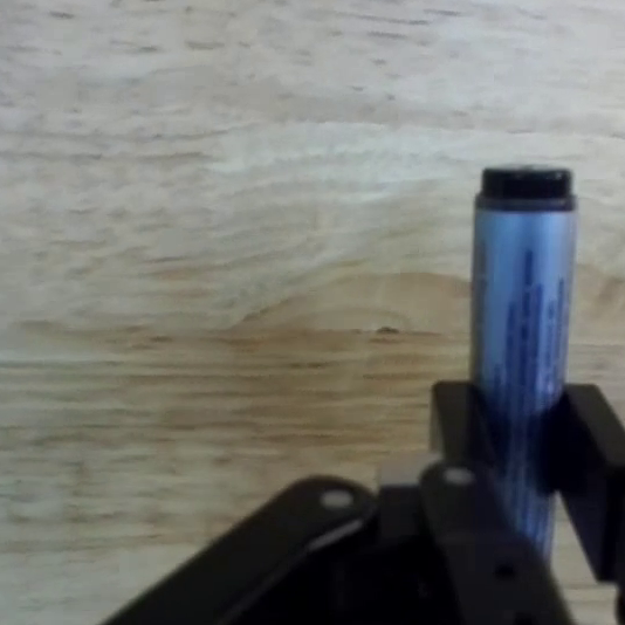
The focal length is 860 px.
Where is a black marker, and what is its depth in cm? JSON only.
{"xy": [524, 304], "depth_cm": 15.5}
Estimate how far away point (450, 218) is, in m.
0.21
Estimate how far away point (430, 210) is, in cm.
21.3
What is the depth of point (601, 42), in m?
0.21
